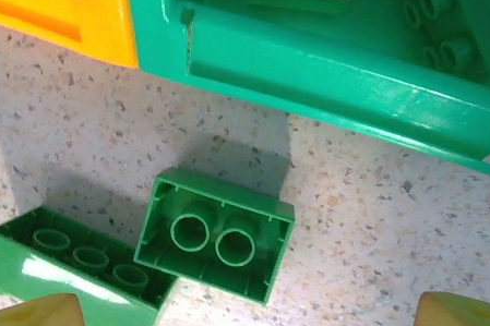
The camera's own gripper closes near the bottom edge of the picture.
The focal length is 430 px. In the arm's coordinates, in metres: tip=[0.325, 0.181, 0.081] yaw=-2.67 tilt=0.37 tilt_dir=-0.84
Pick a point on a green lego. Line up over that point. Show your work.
Green lego: at (42, 253)
Going straight down, the gripper lands at: (262, 241)
Error right in the image ≈ -0.077 m
Error up in the image ≈ -0.005 m
Image right, in the arm's axes = (cos(yaw), sin(yaw)) = (cos(-2.67), sin(-2.67)) = (-0.891, -0.454)
Image up, in the arm's axes = (-sin(yaw), cos(yaw)) = (0.454, -0.891)
Move = error right × image right + error up × image up = -0.077 × (-0.891, -0.454) + (-0.005) × (0.454, -0.891) = (0.066, 0.039) m
Target = tip + move = (0.325, 0.181) + (0.066, 0.039) = (0.391, 0.220) m
Length of the move = √(0.066² + 0.039²) = 0.077 m
Lined up before the move (within 0.02 m)? 0.077 ≥ 0.02, so no
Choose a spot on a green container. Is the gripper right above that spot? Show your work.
Green container: at (347, 70)
Going straight down, the gripper lands at: (262, 241)
Error right in the image ≈ 0.023 m
Error up in the image ≈ 0.054 m
Image right, in the arm's axes = (cos(yaw), sin(yaw)) = (cos(-2.67), sin(-2.67)) = (-0.891, -0.454)
Image up, in the arm's axes = (-sin(yaw), cos(yaw)) = (0.454, -0.891)
Move = error right × image right + error up × image up = 0.023 × (-0.891, -0.454) + 0.054 × (0.454, -0.891) = (0.004, -0.059) m
Target = tip + move = (0.325, 0.181) + (0.004, -0.059) = (0.329, 0.122) m
Length of the move = √(0.004² + (-0.059)²) = 0.059 m
Lined up (within 0.02 m)? 0.059 ≥ 0.02, so no
